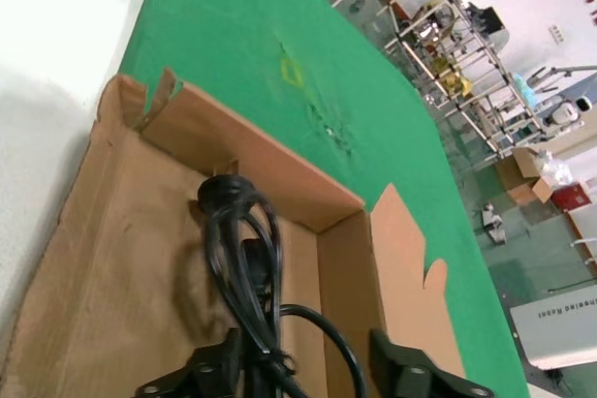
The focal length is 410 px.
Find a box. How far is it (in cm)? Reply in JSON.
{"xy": [517, 172], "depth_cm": 483.4}
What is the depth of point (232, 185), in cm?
24.0
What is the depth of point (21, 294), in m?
0.18
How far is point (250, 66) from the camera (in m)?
0.41
